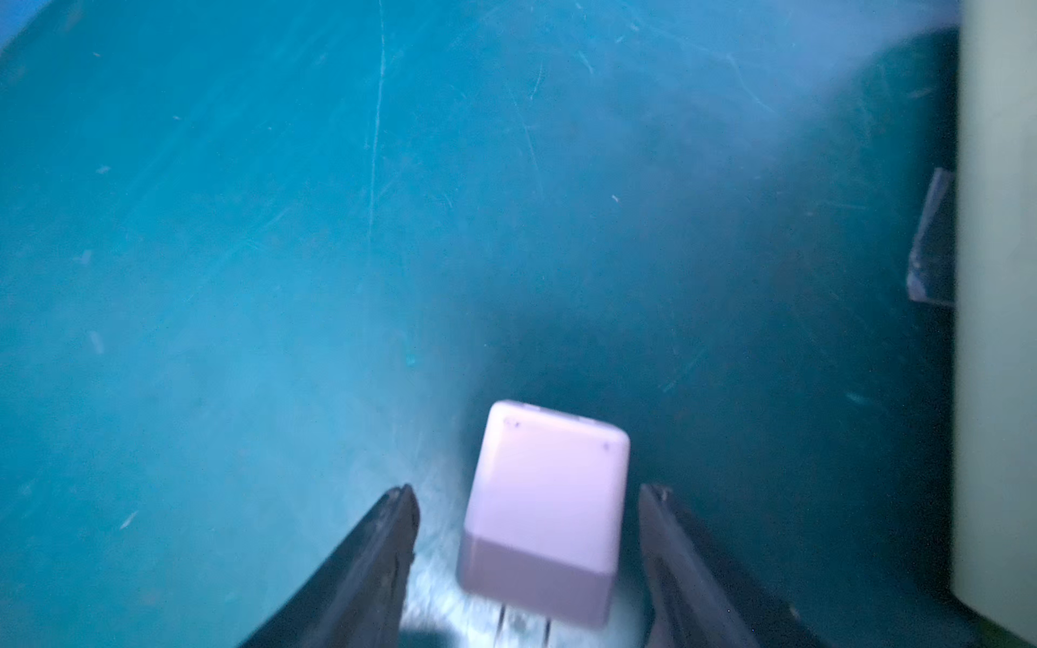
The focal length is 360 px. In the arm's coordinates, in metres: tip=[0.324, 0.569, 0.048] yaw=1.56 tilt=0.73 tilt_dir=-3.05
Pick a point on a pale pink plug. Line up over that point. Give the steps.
Pale pink plug: at (547, 505)
Going straight down, the gripper lands at: (534, 526)
Offset right in the image: about 0.004 m
Offset up in the image: about 0.006 m
Image right, in the arm's axes = (cos(yaw), sin(yaw)) = (cos(1.56), sin(1.56)) = (0.011, 1.000)
Image up, in the arm's axes = (-sin(yaw), cos(yaw)) = (-1.000, 0.011)
Move = offset right * image right + offset up * image up = 0.004 * (0.011, 1.000) + 0.006 * (-1.000, 0.011) = (-0.006, 0.004) m
Goal = tip + move = (0.324, 0.569) + (-0.006, 0.004) = (0.318, 0.573) m
Length of the move = sqrt((-0.006)^2 + 0.004^2) = 0.007 m
Lined up to begin with (within 0.02 m)? 0.007 < 0.02, so yes
